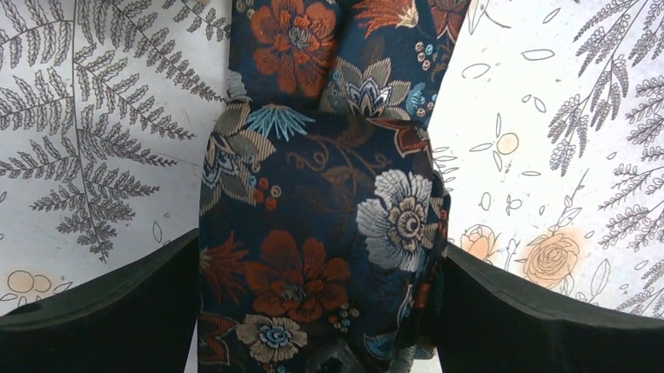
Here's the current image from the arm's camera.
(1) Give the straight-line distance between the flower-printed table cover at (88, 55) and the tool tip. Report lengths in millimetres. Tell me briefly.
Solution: 102 millimeters.
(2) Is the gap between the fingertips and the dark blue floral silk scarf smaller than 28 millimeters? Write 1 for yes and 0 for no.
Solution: 0
